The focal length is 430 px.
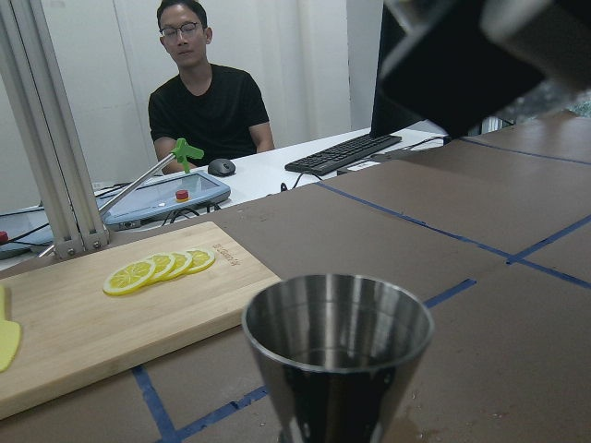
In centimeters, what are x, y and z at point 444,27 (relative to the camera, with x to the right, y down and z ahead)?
(2.7, -3.5, 7.7)

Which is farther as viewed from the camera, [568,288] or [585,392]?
[568,288]

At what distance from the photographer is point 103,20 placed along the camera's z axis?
2.164 meters

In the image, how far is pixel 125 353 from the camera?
14.24 inches

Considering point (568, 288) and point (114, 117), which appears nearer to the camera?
point (568, 288)

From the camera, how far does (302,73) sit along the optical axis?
8.222 ft

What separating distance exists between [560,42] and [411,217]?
0.570 metres

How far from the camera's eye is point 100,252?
0.551m

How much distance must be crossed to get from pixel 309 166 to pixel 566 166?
2.093 feet

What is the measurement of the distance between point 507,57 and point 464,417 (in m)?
0.282

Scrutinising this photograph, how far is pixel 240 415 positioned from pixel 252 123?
1.548 meters

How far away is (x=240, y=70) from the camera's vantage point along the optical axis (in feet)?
5.737

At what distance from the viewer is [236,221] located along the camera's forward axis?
660 millimetres

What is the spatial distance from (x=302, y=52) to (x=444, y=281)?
88.59 inches

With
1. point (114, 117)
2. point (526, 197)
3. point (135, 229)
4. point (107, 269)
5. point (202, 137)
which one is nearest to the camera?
point (107, 269)

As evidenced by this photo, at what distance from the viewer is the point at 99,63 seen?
7.245ft

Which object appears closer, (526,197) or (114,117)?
(526,197)

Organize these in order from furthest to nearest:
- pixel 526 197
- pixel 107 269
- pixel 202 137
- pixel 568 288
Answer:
1. pixel 202 137
2. pixel 526 197
3. pixel 107 269
4. pixel 568 288

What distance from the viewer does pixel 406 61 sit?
85mm

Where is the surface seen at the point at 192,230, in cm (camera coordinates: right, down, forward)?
(-14.3, 0.9, 59.5)

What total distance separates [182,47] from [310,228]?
1.248 metres

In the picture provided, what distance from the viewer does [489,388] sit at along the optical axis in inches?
12.38

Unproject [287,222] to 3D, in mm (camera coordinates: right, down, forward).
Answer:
(-12, -1, 636)
